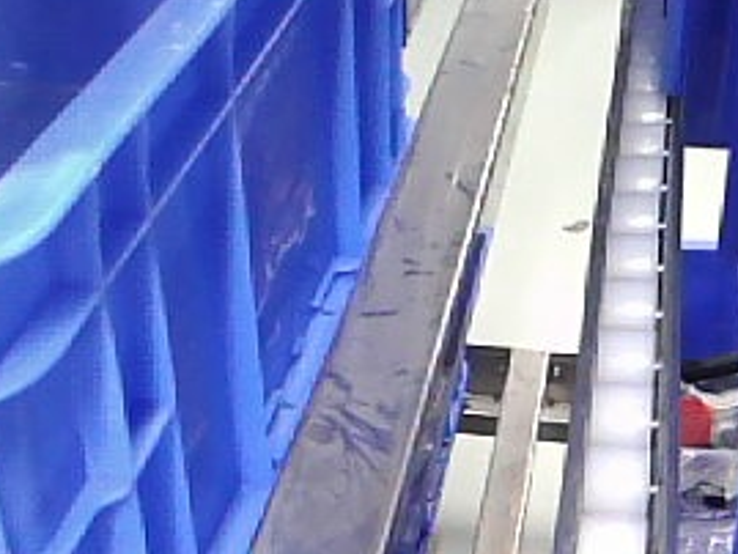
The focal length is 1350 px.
How far does the camera sit from the roller track at x=613, y=399?
Answer: roughly 19.2 inches
Please tell me the depth of the point at x=621, y=141 as seen from the camera.
Answer: roughly 26.3 inches
Please determine how far apart the roller track at x=613, y=399 and the point at x=308, y=525 are.
Answer: roughly 5.8 inches
The point at x=17, y=346 — depth?
Answer: roughly 9.9 inches
Distance, the point at x=50, y=204 to the point at x=135, y=470?
Answer: roughly 3.1 inches
Between the point at x=621, y=141 and the point at x=17, y=346, how far is it?
Answer: roughly 18.2 inches
Give me the depth of the point at x=50, y=204.
Answer: roughly 9.6 inches
Which of the point at x=418, y=212 or the point at x=135, y=470 is the shorter distance from the camera?
Answer: the point at x=135, y=470
